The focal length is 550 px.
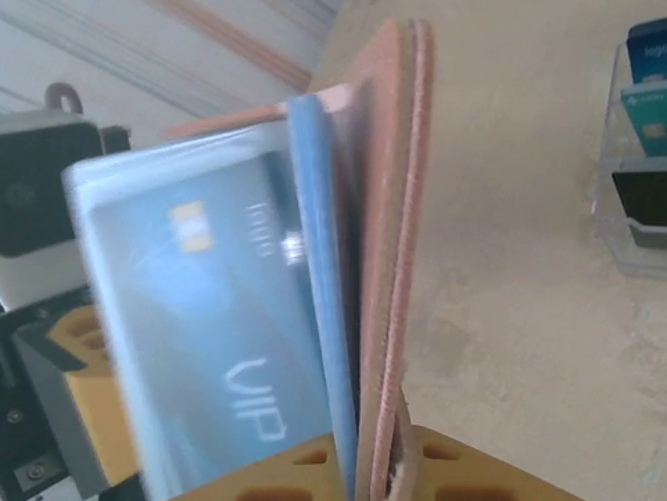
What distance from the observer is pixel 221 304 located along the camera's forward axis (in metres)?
0.13

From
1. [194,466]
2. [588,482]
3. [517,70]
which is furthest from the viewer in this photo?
[517,70]

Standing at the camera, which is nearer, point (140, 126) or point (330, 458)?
point (330, 458)

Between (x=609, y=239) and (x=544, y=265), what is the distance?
0.05 m

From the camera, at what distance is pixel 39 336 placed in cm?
17.2

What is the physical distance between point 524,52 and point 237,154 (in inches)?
15.53

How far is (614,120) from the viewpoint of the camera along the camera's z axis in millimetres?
353

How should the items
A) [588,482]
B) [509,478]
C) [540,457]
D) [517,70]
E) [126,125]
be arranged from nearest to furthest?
[509,478], [588,482], [540,457], [517,70], [126,125]

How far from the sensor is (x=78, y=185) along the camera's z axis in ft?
0.44

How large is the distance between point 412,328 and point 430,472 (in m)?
0.38

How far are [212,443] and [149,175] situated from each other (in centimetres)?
6.7

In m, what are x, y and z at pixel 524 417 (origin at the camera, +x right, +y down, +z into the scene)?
(0.122, 0.106, 0.339)

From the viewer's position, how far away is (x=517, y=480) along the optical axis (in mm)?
70

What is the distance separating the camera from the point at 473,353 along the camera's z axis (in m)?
0.39

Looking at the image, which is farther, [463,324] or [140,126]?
[140,126]

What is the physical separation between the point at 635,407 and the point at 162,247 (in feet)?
0.89

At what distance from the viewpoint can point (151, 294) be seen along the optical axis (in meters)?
0.14

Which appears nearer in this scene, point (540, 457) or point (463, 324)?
point (540, 457)

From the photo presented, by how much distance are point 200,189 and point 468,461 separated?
8.5 centimetres

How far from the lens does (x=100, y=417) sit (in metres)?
0.15

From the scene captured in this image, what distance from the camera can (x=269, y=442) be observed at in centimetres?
13.1

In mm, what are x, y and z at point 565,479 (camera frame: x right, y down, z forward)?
(134, 133, 305)

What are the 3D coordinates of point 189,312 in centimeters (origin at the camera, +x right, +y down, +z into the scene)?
(-3.4, 1.5, 13.4)
